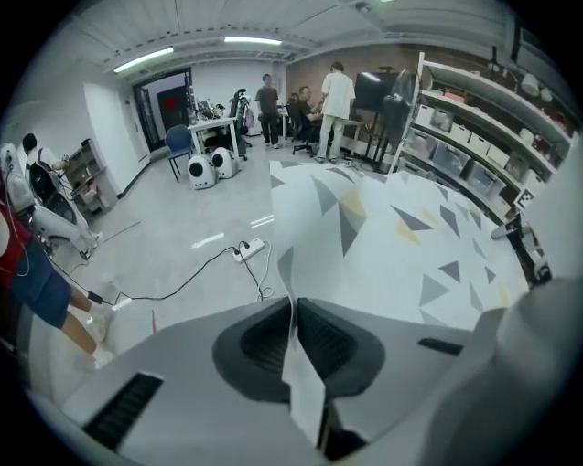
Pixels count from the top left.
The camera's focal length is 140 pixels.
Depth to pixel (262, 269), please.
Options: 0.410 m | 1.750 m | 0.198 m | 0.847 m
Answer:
0.847 m
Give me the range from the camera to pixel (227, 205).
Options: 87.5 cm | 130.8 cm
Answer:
130.8 cm
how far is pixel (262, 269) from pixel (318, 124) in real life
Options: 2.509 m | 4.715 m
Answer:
2.509 m
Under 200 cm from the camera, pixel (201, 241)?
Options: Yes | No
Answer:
Yes
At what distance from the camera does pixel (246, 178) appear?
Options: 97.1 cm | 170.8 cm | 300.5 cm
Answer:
170.8 cm
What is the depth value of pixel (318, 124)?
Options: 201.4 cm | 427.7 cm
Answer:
201.4 cm
